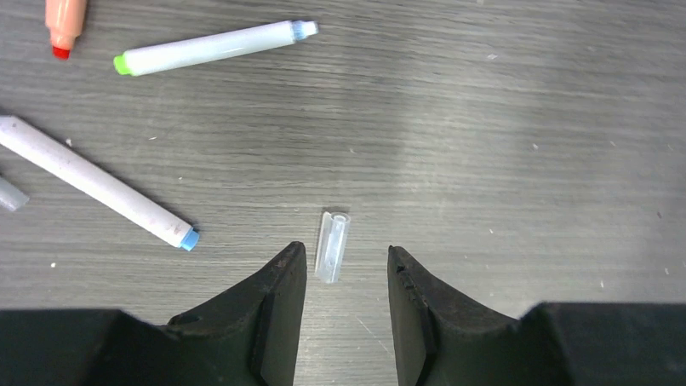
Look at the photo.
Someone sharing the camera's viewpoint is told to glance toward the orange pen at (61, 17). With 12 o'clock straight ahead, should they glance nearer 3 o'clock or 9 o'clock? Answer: 9 o'clock
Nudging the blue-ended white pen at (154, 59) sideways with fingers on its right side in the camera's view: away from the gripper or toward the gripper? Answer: away from the gripper
